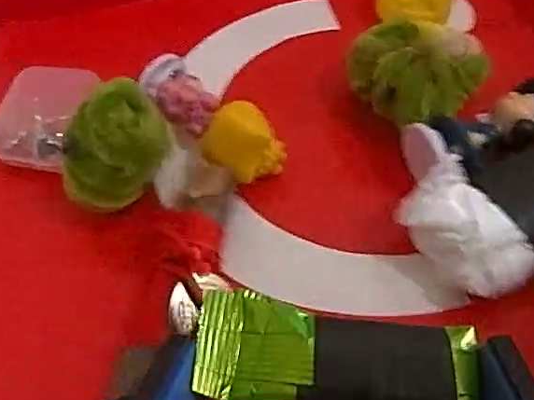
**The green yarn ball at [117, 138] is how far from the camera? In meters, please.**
0.138 meters, roughly.

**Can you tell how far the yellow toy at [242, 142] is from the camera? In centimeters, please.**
15.6 centimeters.

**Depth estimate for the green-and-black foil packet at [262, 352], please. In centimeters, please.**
Its depth is about 11.4 centimeters.

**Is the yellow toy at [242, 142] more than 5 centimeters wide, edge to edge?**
No.

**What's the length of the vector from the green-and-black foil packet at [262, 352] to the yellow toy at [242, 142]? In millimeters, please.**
Roughly 65 millimeters.

